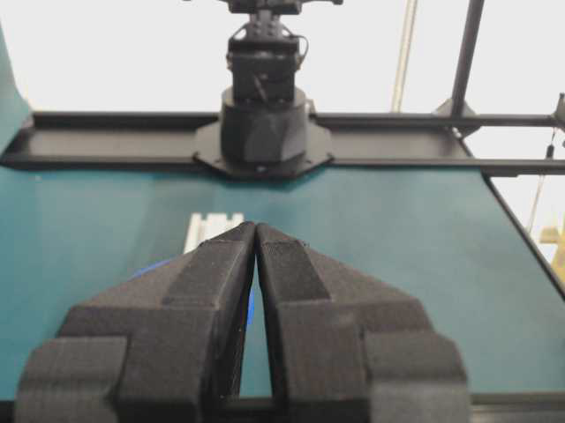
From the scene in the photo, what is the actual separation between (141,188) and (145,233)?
11.0cm

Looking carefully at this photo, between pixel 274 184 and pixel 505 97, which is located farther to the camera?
pixel 505 97

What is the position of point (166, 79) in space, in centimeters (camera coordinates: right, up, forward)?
(-22.0, 26.6, 116.9)

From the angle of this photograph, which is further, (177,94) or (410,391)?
(177,94)

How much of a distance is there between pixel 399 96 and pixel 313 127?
0.401 metres

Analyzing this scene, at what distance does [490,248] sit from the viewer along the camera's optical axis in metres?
0.646

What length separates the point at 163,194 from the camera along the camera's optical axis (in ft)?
2.450

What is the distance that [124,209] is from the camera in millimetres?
715

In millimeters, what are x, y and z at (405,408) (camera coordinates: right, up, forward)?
(17, -26, 72)

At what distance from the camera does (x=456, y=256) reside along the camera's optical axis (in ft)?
2.072

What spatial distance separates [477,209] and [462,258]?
119 millimetres

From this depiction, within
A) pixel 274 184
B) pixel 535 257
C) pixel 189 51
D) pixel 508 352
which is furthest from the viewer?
pixel 189 51

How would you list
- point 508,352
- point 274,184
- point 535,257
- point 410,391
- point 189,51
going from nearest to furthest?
point 410,391, point 508,352, point 535,257, point 274,184, point 189,51

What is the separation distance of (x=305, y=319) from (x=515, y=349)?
1.605 ft

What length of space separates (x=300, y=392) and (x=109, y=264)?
57.2 cm

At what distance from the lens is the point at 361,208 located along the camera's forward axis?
0.719 metres

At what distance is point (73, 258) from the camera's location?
62.5cm

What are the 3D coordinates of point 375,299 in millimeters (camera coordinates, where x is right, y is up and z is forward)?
(17, -16, 95)

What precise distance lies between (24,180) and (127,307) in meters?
0.755

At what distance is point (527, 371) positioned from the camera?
19.40 inches

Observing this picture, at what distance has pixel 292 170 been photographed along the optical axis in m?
0.775

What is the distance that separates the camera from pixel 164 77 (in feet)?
3.827

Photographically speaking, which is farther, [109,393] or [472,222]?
[472,222]
